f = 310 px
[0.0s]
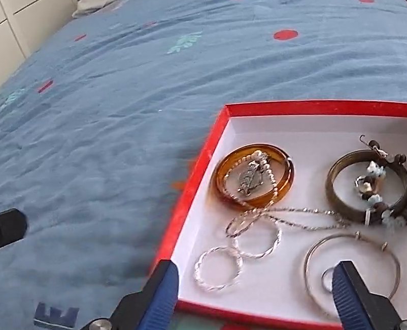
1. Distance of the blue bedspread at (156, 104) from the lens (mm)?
The range from the camera to the blue bedspread at (156, 104) is 423 millimeters.
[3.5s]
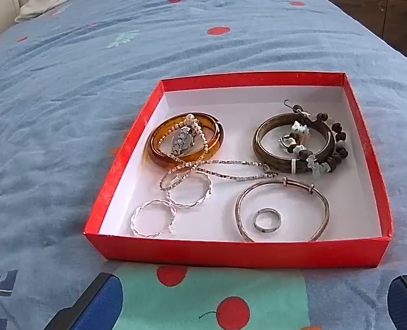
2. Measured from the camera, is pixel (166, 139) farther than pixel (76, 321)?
Yes.
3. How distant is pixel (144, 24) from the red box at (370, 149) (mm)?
Going straight from the red box at (370, 149) to pixel (144, 24) covers 609 millimeters.
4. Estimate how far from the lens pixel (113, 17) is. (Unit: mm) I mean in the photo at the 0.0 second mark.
Pixel (113, 17) has a depth from the camera of 1017 millimeters.
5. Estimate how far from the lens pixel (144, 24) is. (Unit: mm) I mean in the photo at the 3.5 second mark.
Pixel (144, 24) lies at roughly 659 millimeters from the camera.
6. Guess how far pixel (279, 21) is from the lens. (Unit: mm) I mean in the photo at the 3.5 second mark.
Pixel (279, 21) sits 564 millimeters from the camera.
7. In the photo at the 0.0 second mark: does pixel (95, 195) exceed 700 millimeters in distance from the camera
No.
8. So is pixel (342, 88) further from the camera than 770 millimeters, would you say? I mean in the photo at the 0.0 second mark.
No.
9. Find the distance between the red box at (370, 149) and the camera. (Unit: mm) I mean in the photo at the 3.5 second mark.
The depth of the red box at (370, 149) is 203 millimeters.
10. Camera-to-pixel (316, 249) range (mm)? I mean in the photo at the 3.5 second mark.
The distance from the camera to pixel (316, 249) comes out to 166 millimeters.
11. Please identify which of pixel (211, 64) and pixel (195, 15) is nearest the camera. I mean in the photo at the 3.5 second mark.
Of pixel (211, 64) and pixel (195, 15), the camera is closer to pixel (211, 64).
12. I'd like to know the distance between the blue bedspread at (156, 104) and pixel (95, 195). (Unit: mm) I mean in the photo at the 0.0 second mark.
Measured point to point, the blue bedspread at (156, 104) and pixel (95, 195) are 161 millimeters apart.
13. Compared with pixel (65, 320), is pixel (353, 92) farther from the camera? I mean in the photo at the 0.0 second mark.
Yes.
